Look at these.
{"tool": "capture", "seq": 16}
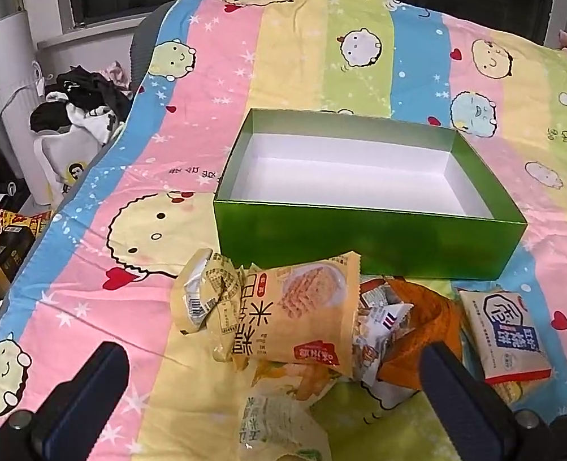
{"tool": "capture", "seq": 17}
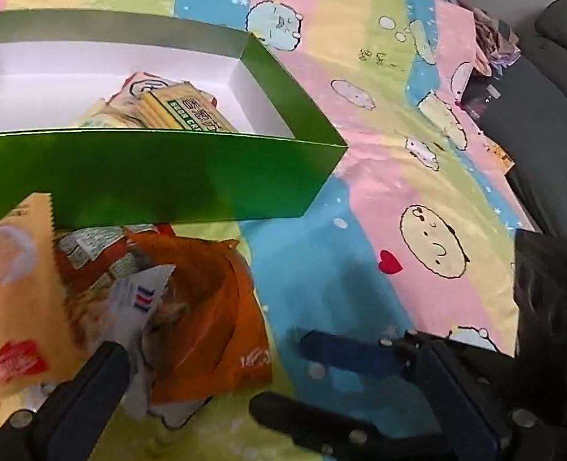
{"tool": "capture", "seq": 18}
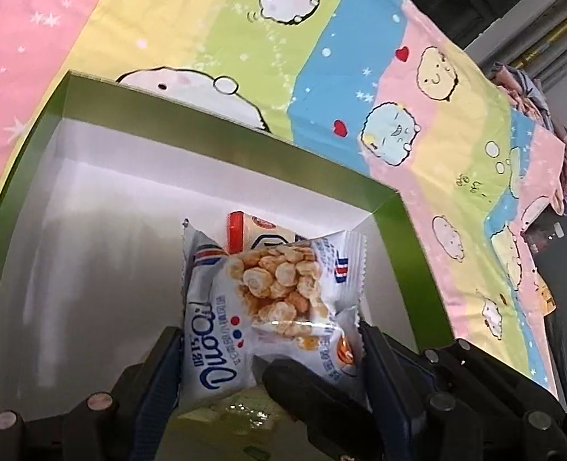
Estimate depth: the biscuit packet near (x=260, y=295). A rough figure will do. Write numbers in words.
Ten centimetres.

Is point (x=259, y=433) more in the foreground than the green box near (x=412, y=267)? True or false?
True.

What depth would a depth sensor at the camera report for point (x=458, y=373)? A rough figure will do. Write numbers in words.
Twelve centimetres.

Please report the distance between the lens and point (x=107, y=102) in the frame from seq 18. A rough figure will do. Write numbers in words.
Seventeen centimetres.

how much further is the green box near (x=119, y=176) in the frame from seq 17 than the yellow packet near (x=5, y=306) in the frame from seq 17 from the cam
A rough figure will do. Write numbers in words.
Seven centimetres.

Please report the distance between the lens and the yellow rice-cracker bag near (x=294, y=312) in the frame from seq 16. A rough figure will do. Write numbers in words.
Twenty-one centimetres.

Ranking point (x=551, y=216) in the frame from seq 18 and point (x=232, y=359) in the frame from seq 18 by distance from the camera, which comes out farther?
Point (x=551, y=216) in the frame from seq 18.

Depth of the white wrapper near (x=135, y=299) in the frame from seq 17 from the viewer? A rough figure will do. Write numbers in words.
Fourteen centimetres.

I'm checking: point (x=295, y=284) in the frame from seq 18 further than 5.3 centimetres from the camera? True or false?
True.

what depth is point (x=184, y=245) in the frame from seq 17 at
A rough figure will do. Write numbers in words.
Sixteen centimetres.

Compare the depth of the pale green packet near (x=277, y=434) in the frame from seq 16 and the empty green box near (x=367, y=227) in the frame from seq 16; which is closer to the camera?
The pale green packet.

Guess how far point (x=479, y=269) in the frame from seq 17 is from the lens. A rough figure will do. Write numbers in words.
Thirty-six centimetres.

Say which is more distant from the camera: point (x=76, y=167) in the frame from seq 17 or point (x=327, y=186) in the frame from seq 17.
Point (x=327, y=186) in the frame from seq 17.

